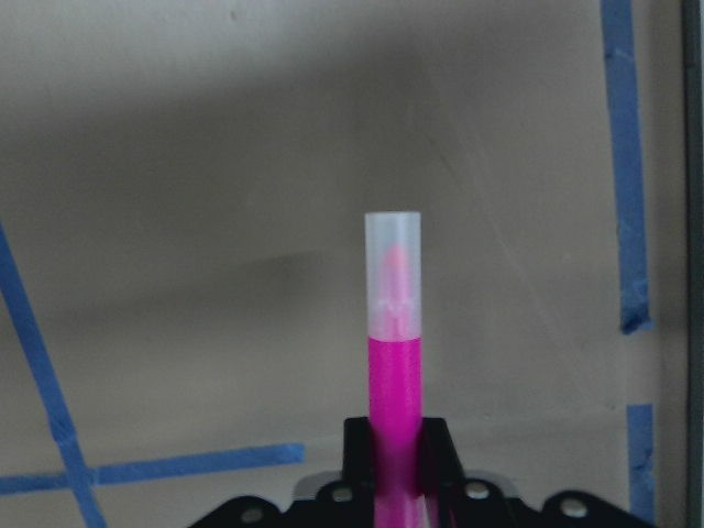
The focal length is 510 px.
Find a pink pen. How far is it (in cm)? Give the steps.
Location: (392, 231)
Edges: (369, 370), (420, 369)
Apparent size = √((420 − 369)² + (370 − 369)²) = 51 px
Actual size ≈ 1.4 cm
Distance from the camera = focal length × actual size / apparent size = 510 × 1.4 / 51 = 14.0 cm
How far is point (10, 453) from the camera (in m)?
0.228
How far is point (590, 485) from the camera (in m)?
0.215
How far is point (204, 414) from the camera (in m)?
0.217
